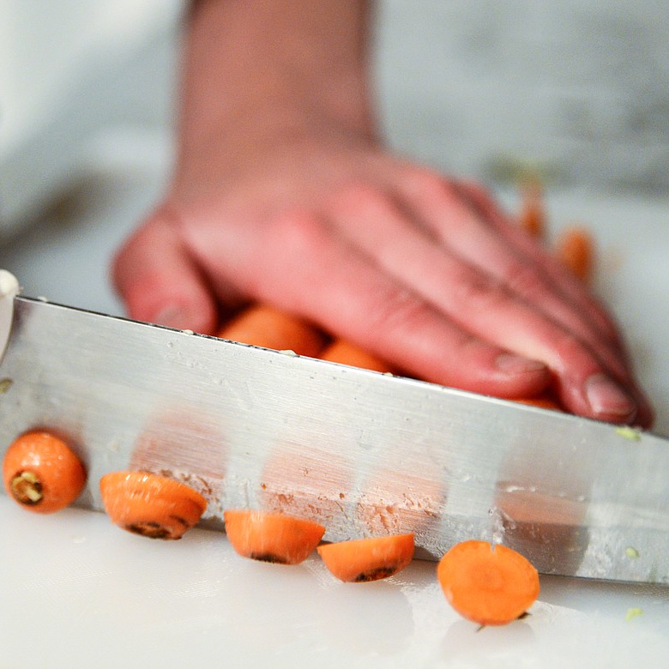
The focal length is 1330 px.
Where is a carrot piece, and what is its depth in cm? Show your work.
Pixel: (150, 503)
Edges: (101, 491), (201, 516)
Apparent span = sqrt((201 - 101)^2 + (516 - 491)^2) = 103 px
Actual span ≈ 2.5 cm
Depth = focal length * actual span / apparent span = 1330 * 2.5 / 103 = 32.3 cm
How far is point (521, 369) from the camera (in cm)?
33.6
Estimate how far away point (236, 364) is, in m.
0.322
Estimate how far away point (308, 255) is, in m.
0.392
